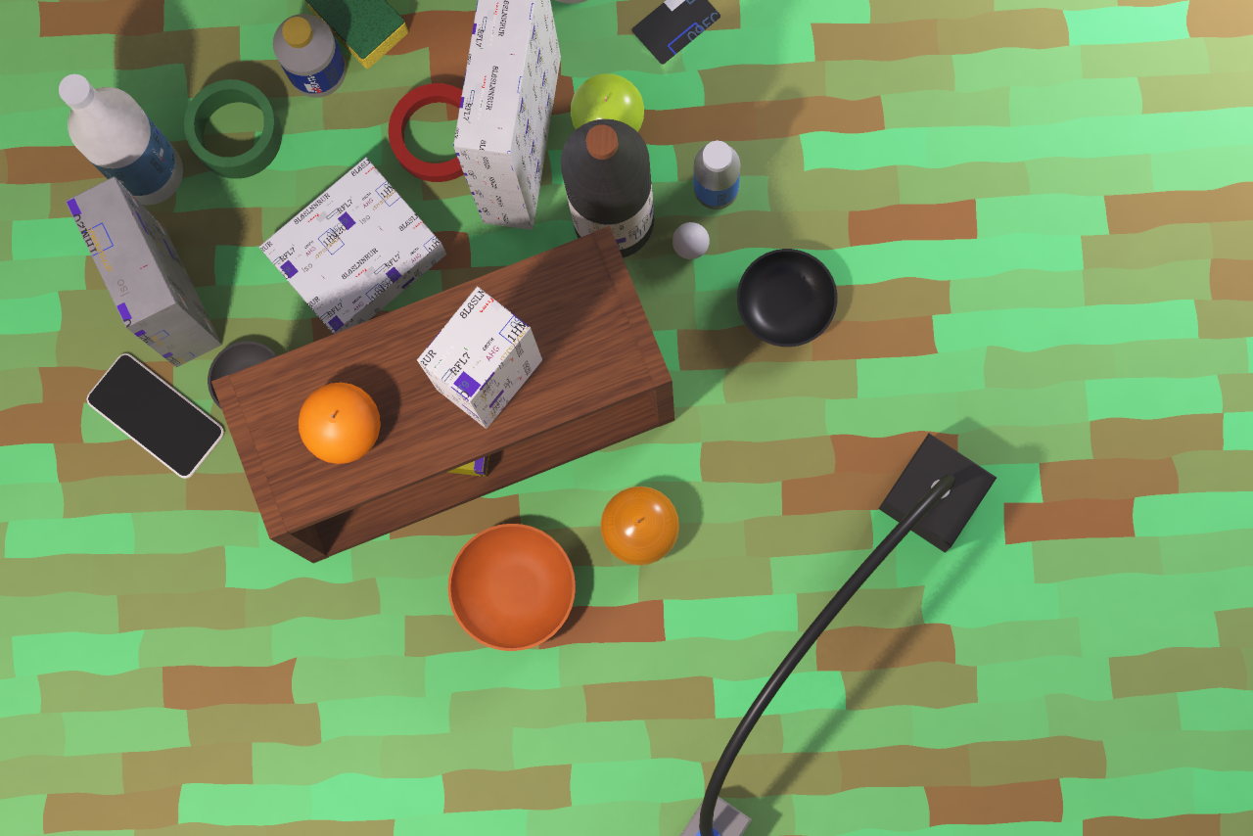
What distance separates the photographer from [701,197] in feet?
7.979

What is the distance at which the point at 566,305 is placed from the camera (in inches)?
86.33

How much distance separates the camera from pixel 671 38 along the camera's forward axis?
249.0 centimetres

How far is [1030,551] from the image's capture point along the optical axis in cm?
239.0

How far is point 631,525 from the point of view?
2.332 metres

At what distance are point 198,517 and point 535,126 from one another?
552 millimetres

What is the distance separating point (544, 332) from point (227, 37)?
1.932ft

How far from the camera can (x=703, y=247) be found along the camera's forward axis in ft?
7.943

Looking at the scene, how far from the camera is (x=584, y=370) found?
2182mm

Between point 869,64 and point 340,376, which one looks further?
point 869,64

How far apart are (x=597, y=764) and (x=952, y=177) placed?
0.737 m

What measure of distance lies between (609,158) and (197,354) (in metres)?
0.554

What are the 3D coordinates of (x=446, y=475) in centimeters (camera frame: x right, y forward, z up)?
(-19.1, 240.5, -6.1)

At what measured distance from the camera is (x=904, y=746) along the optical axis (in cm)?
236.3

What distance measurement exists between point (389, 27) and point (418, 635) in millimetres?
658

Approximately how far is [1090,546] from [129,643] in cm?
102.1

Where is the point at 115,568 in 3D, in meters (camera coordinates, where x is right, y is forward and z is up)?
(-0.546, 2.418, -0.160)

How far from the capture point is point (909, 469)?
2.342 meters

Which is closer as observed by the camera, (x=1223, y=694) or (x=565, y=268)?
(x=565, y=268)

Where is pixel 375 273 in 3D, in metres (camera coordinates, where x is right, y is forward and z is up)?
(-0.266, 2.403, 0.153)

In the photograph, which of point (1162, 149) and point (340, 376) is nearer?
point (340, 376)
